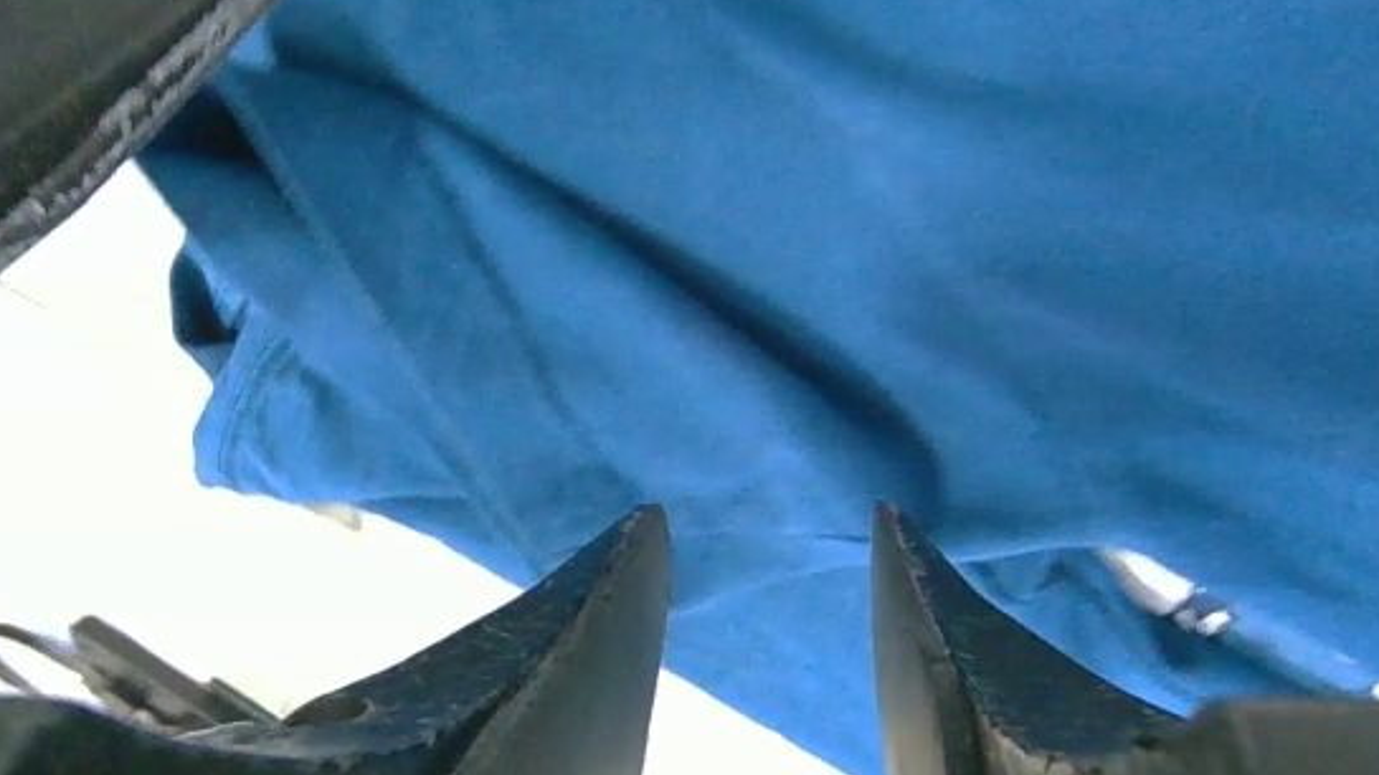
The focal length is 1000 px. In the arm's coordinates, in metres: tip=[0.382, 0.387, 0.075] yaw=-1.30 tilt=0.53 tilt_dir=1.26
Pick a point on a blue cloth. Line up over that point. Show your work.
Blue cloth: pixel (761, 168)
Where the gripper would land: (885, 379)
Gap right in the image ≈ -0.027 m
Gap up in the image ≈ 0.035 m
Image right, in the arm's axes = (cos(yaw), sin(yaw)) = (cos(-1.30), sin(-1.30)) = (0.267, -0.964)
Image up, in the arm's axes = (-sin(yaw), cos(yaw)) = (0.964, 0.267)
Move = gap right · image right + gap up · image up = -0.027 · (0.267, -0.964) + 0.035 · (0.964, 0.267) = (0.027, 0.035) m
New position = tip + move = (0.382, 0.387) + (0.027, 0.035) = (0.409, 0.422) m
Distance to move = √(0.027² + 0.035²) = 0.044 m
Lined up before the move (within 0.02 m)? 0.044 ≥ 0.02, so no
